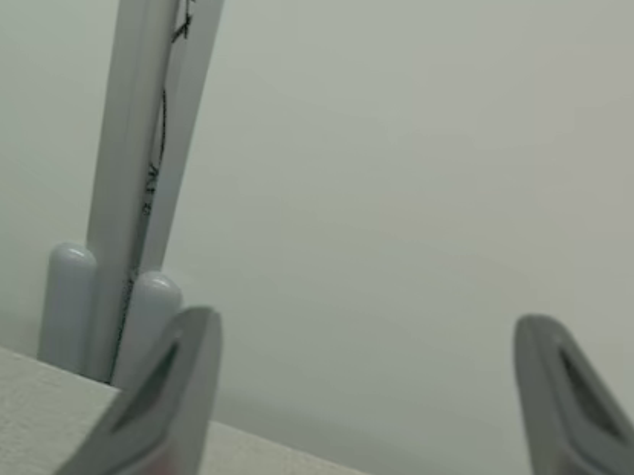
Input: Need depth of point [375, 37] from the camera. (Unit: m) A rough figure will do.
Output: Maybe 0.48 m.
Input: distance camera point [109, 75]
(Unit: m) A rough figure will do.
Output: Somewhere near 0.53 m.
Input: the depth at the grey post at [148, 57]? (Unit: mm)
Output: Somewhere near 521 mm.
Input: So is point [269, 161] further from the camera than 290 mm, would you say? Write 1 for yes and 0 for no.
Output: 1
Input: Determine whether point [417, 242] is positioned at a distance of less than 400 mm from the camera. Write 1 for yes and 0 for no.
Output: 0
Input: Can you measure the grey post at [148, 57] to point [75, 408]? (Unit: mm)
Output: Looks like 270 mm.
